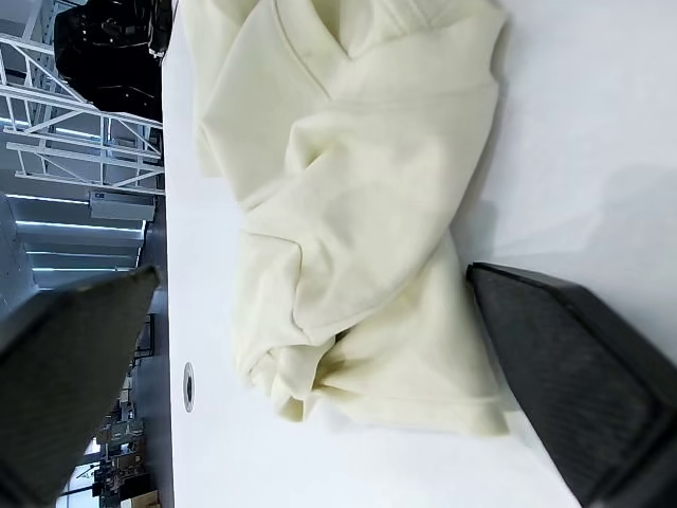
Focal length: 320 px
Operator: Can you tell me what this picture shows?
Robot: A crumpled cream-coloured piece of fabric lies on a white tabletop between two dark gripper fingers, with a large indoor space in the background and the view turned sideways.
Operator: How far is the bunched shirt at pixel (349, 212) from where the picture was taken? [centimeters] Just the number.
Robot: 11.1
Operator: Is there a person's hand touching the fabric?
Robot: No, no hand is visible.
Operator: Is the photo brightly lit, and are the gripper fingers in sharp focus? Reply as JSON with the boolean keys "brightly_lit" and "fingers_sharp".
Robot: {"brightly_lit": true, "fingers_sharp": false}
